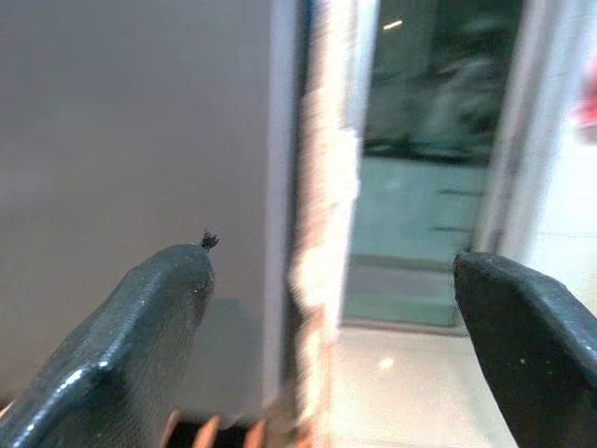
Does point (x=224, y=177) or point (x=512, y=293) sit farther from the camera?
Point (x=224, y=177).
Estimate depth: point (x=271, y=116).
Around 0.278 m.
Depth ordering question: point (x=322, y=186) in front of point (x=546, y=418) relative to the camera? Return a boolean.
False
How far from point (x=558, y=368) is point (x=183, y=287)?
Around 0.070 m.
